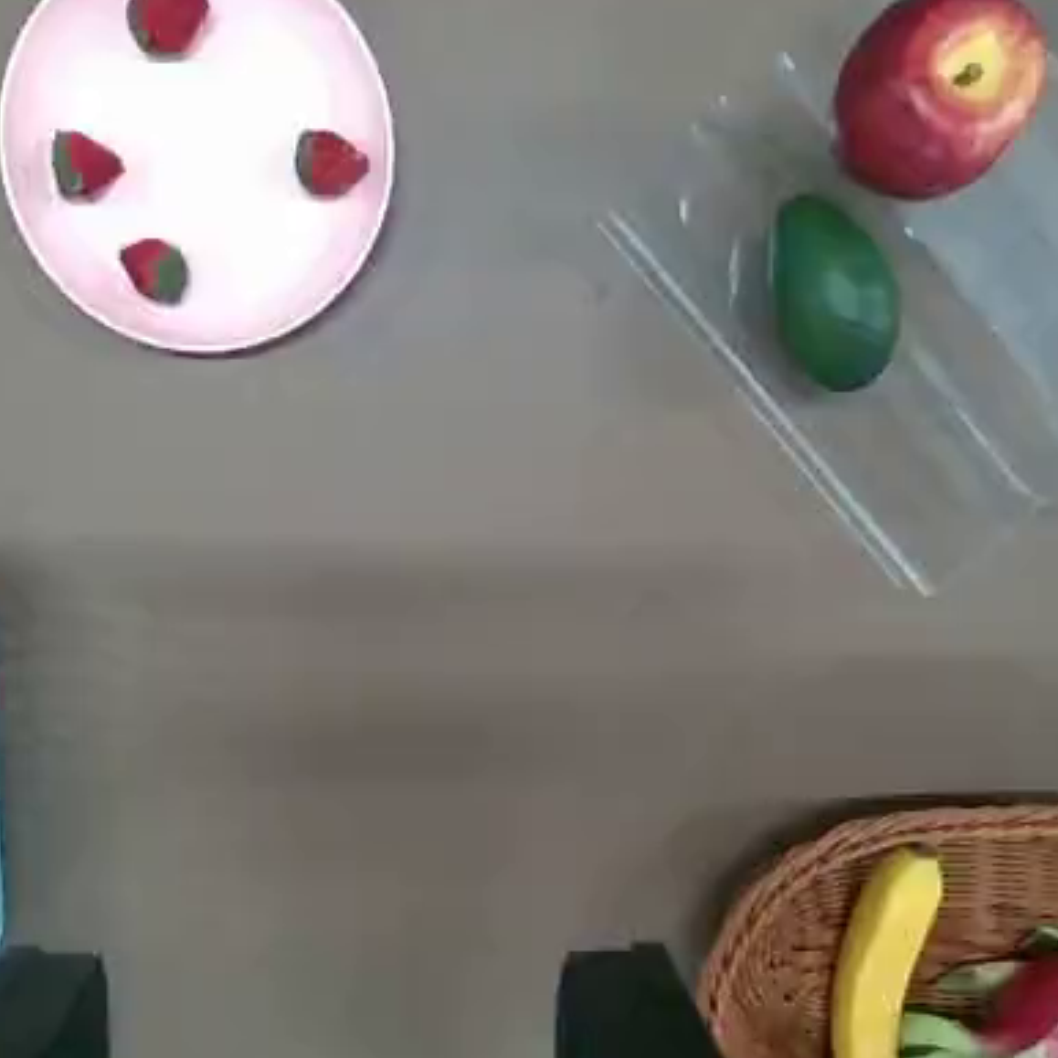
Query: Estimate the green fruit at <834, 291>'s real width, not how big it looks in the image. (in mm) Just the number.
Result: 58
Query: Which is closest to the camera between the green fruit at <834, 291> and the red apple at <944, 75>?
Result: red apple
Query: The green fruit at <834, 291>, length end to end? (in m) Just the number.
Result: 0.088
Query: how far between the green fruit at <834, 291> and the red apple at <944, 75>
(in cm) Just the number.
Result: 10.9
